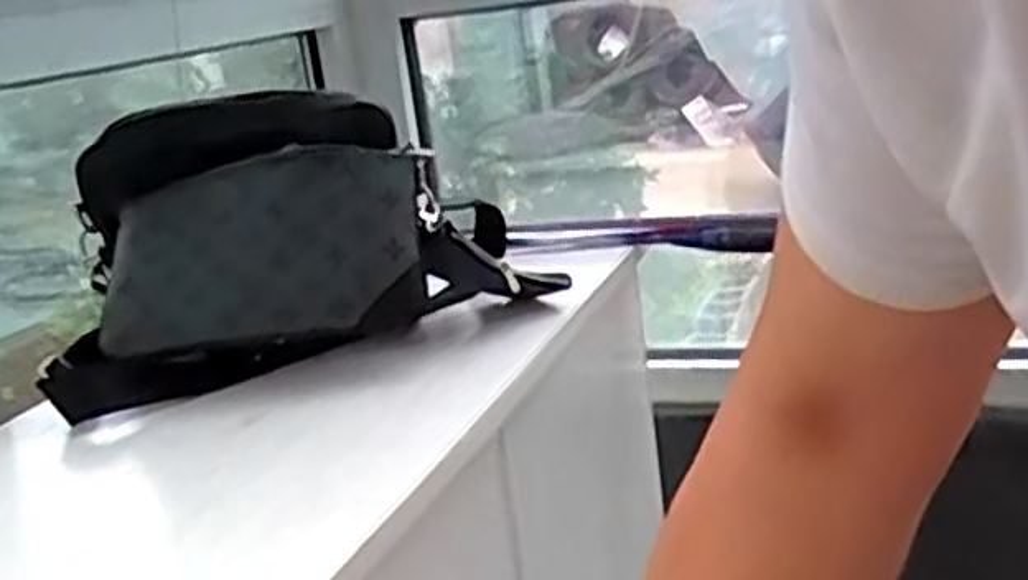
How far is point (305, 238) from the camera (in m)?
0.747
